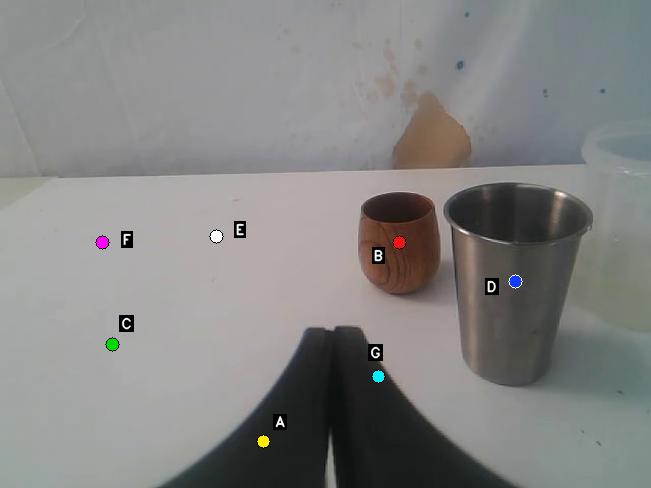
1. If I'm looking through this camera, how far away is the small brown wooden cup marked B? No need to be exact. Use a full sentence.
The camera sees the small brown wooden cup marked B at a depth of 40 centimeters.
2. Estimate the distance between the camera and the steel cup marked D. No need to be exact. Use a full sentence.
The steel cup marked D appears at a camera distance of 29 centimeters.
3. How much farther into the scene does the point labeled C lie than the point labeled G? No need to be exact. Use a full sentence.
In this image, the point labeled C is behind the point labeled G by roughly 32 centimeters.
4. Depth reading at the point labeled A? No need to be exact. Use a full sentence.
The distance between the lens and the point labeled A is 7 centimeters.
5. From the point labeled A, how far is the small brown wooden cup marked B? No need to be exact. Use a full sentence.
The point labeled A and the small brown wooden cup marked B are 34 centimeters apart.
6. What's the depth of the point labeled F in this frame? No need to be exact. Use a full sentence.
The range from the camera to the point labeled F is 58 centimeters.
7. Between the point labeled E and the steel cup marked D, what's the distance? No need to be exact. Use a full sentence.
Taking depth into account, the point labeled E and the steel cup marked D are 37 centimeters apart.
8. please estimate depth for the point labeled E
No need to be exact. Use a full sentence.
From where the picture was taken, the point labeled E is about 58 centimeters away.
